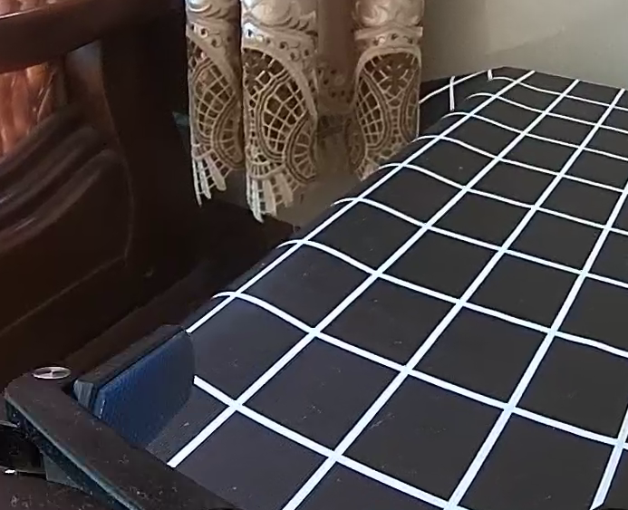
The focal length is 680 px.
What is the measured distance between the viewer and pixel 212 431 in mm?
213

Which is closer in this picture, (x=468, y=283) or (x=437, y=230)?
(x=468, y=283)

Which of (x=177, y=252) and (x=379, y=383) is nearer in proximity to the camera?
(x=379, y=383)

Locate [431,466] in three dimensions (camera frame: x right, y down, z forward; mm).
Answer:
(34, 65, 198)

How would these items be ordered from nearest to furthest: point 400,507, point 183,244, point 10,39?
1. point 400,507
2. point 10,39
3. point 183,244

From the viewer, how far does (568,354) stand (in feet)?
0.777

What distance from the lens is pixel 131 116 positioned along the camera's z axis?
2.107 ft

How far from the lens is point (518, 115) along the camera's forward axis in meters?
0.442

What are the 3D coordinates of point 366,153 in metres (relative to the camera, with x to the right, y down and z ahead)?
(0.048, -0.094, 0.621)

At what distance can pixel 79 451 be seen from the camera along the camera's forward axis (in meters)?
0.079

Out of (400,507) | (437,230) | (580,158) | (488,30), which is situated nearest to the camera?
(400,507)

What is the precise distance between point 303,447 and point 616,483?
0.097 meters

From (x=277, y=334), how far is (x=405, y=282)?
0.062 m

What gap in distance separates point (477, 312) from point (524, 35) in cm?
40.3

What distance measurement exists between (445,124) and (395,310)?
0.644 feet

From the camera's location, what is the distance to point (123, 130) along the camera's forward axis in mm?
644

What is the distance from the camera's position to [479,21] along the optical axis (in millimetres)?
593

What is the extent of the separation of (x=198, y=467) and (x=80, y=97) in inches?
20.85

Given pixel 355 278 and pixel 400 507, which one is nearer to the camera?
pixel 400 507

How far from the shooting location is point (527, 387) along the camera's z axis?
0.736ft

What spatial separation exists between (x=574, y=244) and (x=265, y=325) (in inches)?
5.96

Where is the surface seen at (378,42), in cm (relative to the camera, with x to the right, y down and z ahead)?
(5.4, -18.6, 57.0)

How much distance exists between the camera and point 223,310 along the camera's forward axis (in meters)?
0.265
